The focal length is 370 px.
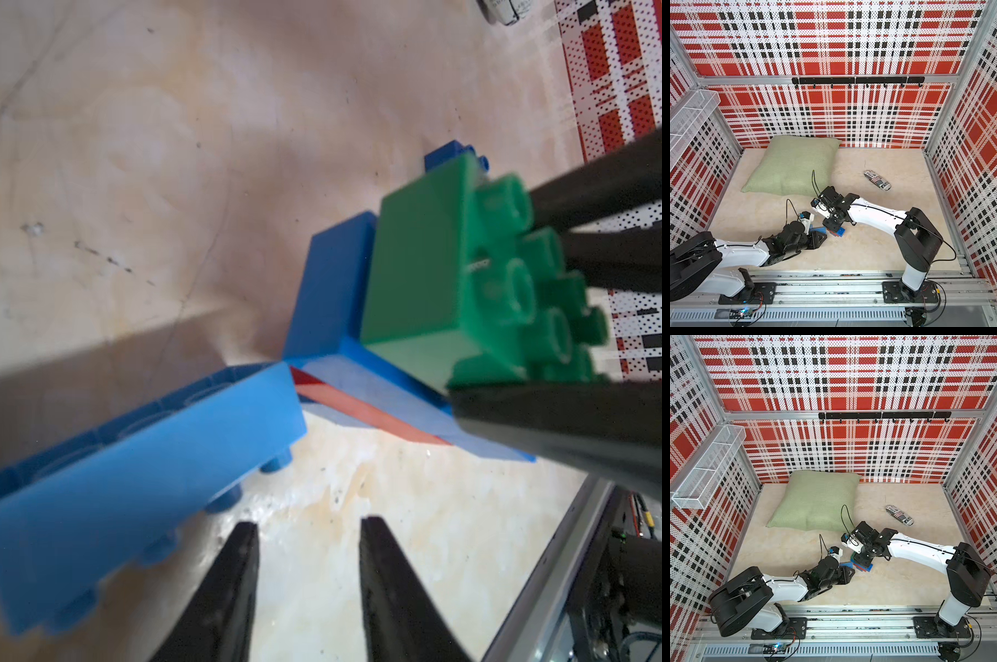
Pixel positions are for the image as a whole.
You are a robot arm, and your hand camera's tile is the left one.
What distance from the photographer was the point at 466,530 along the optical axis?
202 mm

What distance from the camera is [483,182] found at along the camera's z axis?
66 mm

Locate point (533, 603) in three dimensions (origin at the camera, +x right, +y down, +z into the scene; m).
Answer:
(0.127, 0.161, 0.245)

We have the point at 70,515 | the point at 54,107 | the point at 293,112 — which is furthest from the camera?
the point at 293,112

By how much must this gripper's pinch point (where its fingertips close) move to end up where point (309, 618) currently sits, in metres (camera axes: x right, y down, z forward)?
(-0.001, 0.042, 0.032)

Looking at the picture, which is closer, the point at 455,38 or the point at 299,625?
the point at 299,625

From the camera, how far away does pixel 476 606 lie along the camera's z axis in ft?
0.662

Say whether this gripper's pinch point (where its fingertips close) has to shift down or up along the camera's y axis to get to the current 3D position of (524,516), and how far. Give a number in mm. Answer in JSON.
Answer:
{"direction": "down", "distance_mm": 64}

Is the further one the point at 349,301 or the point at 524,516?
the point at 524,516

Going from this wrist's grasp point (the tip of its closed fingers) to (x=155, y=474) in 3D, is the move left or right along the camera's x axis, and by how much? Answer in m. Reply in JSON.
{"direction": "left", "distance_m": 0.027}

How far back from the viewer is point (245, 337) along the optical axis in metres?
0.121

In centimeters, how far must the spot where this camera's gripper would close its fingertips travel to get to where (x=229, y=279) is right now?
7.4

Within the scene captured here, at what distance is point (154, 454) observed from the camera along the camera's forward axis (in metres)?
0.069

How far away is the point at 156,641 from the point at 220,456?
0.056 m

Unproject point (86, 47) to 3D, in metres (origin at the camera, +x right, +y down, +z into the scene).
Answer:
(-0.066, -0.072, 0.096)

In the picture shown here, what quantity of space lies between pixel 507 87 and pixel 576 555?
0.361 metres

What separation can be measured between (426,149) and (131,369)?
197 millimetres

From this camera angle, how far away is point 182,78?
0.375ft

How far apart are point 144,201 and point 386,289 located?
0.077 metres

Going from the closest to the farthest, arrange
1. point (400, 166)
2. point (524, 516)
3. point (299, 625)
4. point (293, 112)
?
point (299, 625), point (293, 112), point (400, 166), point (524, 516)

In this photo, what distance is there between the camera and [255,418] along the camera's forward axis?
0.281 feet

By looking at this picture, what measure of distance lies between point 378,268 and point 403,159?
0.153 metres

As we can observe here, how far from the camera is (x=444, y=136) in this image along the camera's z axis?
9.35 inches

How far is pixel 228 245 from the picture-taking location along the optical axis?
119mm

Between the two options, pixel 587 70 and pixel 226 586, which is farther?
pixel 587 70

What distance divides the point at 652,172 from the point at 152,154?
11.6 centimetres

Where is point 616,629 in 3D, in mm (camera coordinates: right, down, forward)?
(217, 214, 301)
